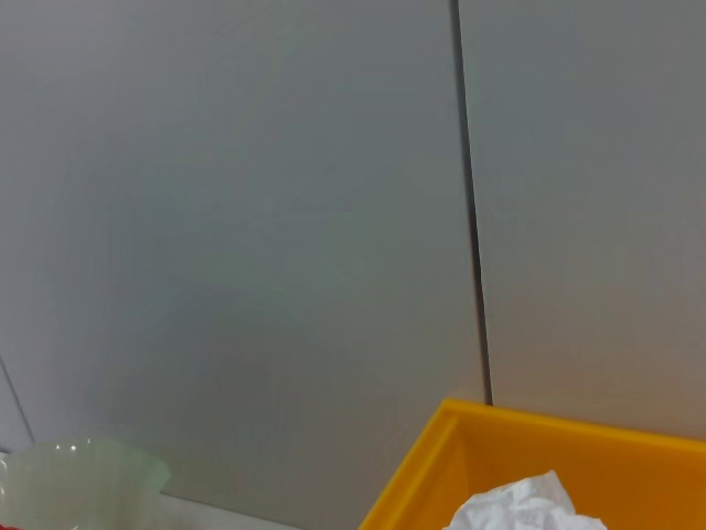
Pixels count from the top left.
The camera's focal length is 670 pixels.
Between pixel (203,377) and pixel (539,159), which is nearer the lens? pixel (539,159)
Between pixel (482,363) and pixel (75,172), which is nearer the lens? pixel (482,363)
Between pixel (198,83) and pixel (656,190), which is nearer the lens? pixel (656,190)
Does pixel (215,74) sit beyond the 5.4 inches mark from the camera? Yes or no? yes
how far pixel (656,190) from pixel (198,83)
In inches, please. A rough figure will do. 9 inches
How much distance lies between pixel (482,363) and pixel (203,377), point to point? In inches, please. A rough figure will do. 7 inches
